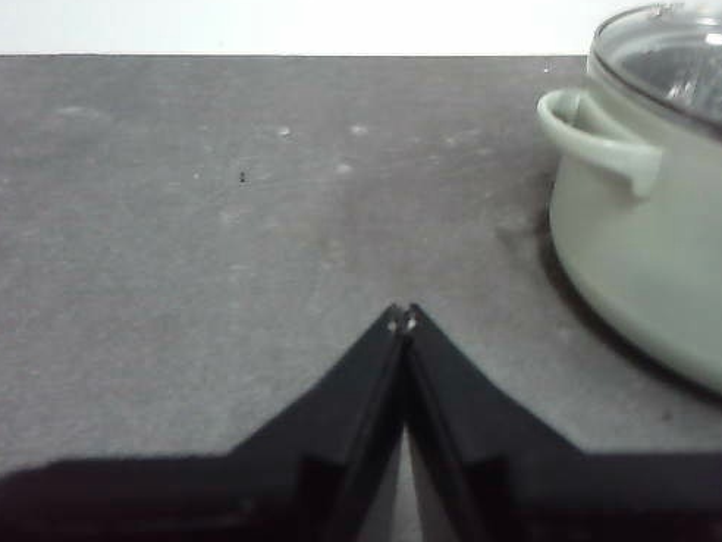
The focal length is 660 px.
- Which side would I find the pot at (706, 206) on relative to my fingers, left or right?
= right
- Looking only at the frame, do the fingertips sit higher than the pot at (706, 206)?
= no
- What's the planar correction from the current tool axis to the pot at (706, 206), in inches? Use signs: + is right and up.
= (5.1, -1.3)
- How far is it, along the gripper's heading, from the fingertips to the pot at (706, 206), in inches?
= 5.9
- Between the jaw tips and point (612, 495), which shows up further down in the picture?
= point (612, 495)
